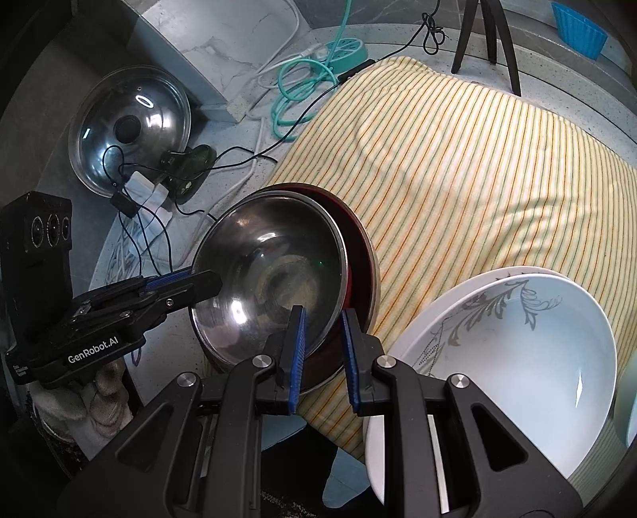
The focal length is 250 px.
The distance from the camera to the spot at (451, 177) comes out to 19 centimeters.
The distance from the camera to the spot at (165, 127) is 42 centimeters.
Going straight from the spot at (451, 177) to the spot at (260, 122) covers 35 centimeters.
